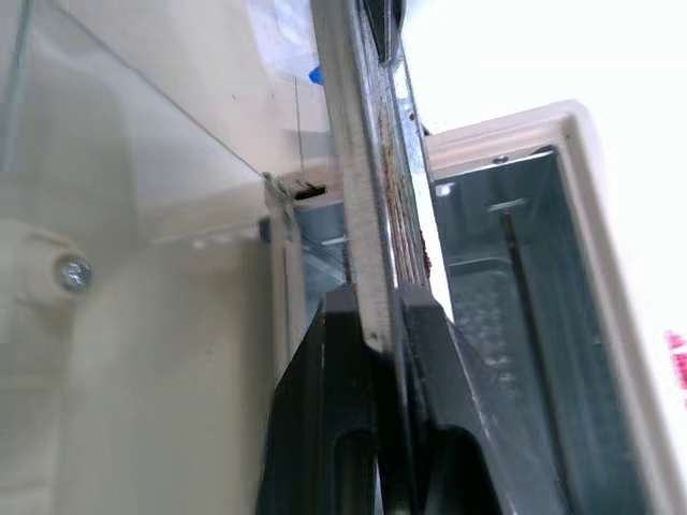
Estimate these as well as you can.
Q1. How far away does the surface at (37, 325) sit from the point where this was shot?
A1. around 15.0 centimetres

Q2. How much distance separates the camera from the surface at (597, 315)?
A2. around 19.3 centimetres

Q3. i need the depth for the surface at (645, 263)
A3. around 18.9 centimetres

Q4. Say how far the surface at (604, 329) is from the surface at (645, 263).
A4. around 3.5 centimetres

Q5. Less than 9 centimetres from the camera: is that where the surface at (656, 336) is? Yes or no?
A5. no

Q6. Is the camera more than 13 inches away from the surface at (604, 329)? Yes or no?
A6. no

